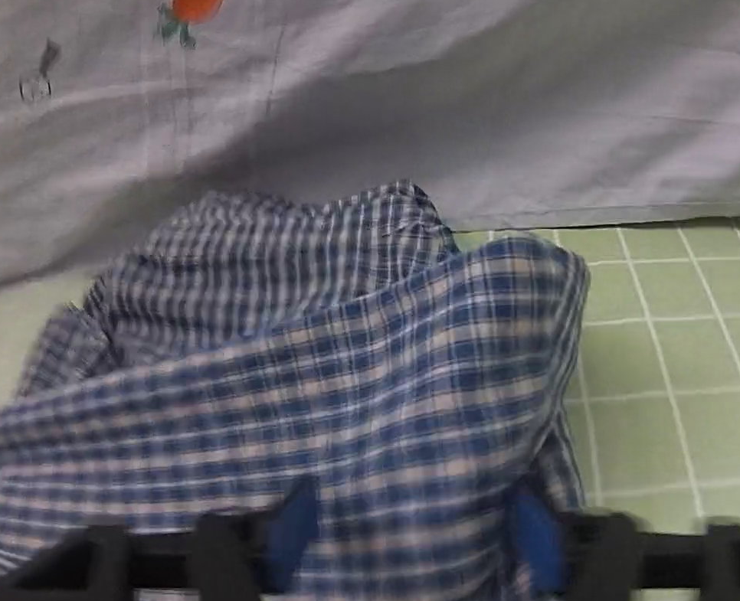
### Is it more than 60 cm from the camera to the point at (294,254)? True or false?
false

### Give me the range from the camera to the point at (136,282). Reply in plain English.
From the lens, the point at (136,282) is about 29.2 cm away.

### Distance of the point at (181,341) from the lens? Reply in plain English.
The distance from the camera to the point at (181,341) is 27.1 cm.

